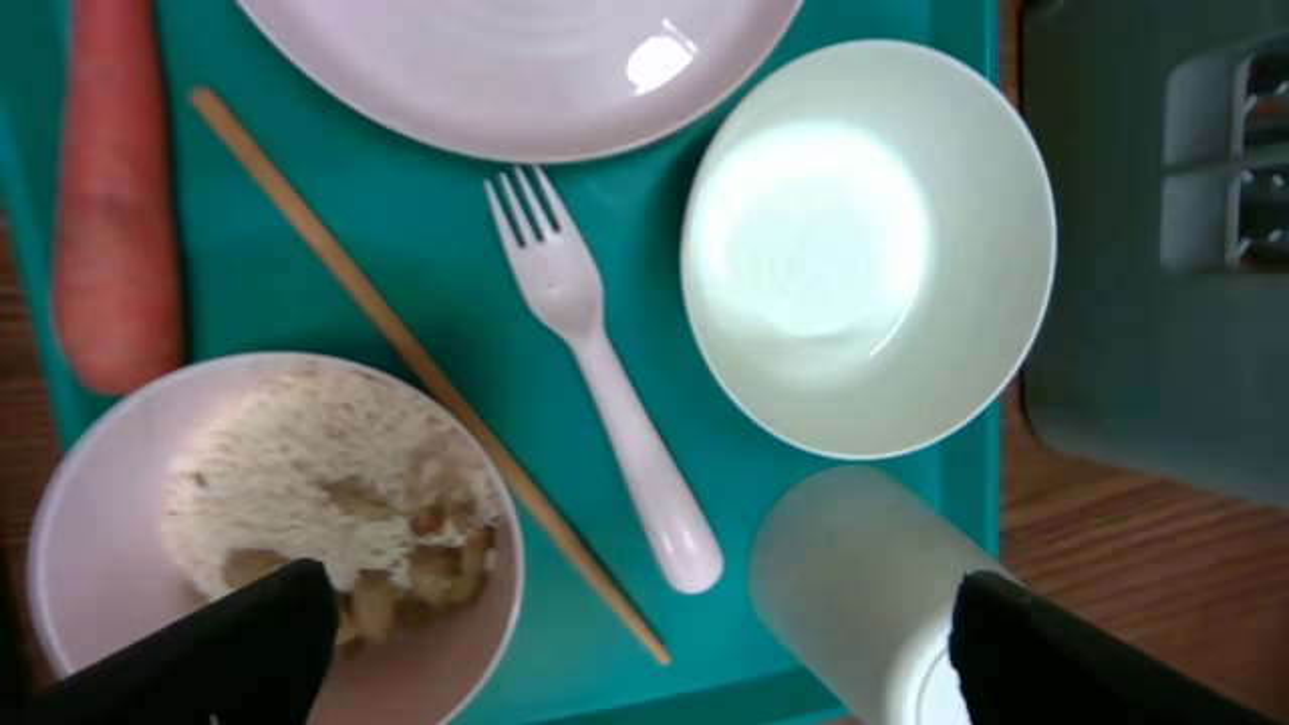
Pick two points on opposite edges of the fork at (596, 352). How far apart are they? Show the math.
True span ≈ 16.0 cm
Edges: (509, 178), (712, 585)
Span in pixels = √((712 − 509)² + (585 − 178)²) = 455 px
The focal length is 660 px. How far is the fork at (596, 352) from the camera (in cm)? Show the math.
Depth = focal length × true span ÷ span in pixels = 660 × 16.0 ÷ 455 = 23.2 cm
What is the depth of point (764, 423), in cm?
20.2
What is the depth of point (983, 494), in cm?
24.8
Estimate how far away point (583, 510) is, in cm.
23.6
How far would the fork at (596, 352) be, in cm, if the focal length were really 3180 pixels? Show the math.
Depth = focal length × true span ÷ span in pixels = 3180 × 16.0 ÷ 455 = 111.8 cm
